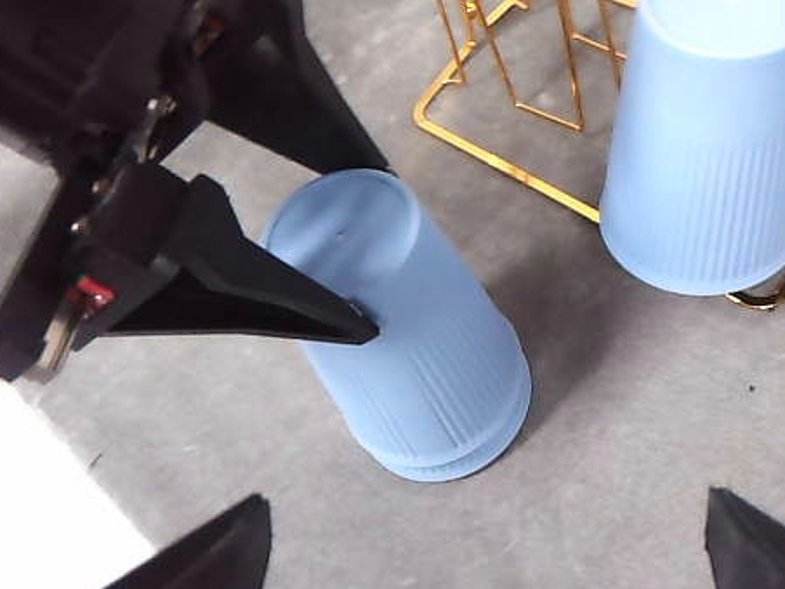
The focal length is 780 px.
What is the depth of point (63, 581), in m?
0.366
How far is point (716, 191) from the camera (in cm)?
24.5
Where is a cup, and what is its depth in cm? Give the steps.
Pixel: (433, 397)
Edge pixels: (317, 371), (475, 278)
Size in pixels = √((475 - 317)² + (371 - 278)²) = 183 px
True size ≈ 6.6 cm
Depth = focal length × true size / size in pixels = 780 × 6.6 / 183 = 28.1 cm
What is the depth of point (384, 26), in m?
0.484
